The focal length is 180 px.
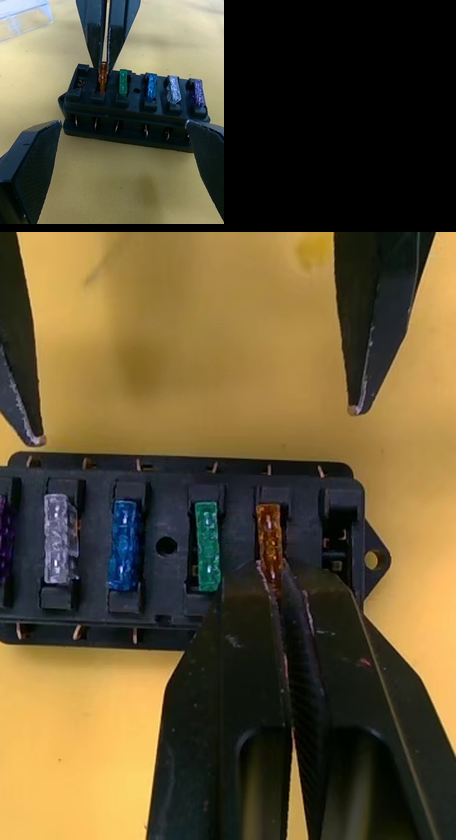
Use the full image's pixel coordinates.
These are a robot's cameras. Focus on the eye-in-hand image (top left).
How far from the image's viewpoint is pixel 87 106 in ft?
0.382

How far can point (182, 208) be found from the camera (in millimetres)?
105

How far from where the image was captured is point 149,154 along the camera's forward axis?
0.127 meters

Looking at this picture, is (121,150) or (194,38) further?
(194,38)

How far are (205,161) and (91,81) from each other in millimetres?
82

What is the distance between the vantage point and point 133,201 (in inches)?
4.22

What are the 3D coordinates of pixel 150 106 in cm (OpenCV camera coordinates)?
(2.3, -0.3, 11.4)

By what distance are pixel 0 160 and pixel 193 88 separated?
0.114 metres

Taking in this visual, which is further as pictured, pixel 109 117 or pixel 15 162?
pixel 109 117

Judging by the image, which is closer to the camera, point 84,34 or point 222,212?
point 222,212

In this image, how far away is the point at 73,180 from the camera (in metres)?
0.113

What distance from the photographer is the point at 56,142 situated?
0.096 meters

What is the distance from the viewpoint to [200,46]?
0.656 feet

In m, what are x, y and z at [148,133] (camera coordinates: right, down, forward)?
(0.025, 0.015, 0.128)

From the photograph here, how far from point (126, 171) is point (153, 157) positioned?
0.071 feet

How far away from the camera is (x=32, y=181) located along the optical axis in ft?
0.218
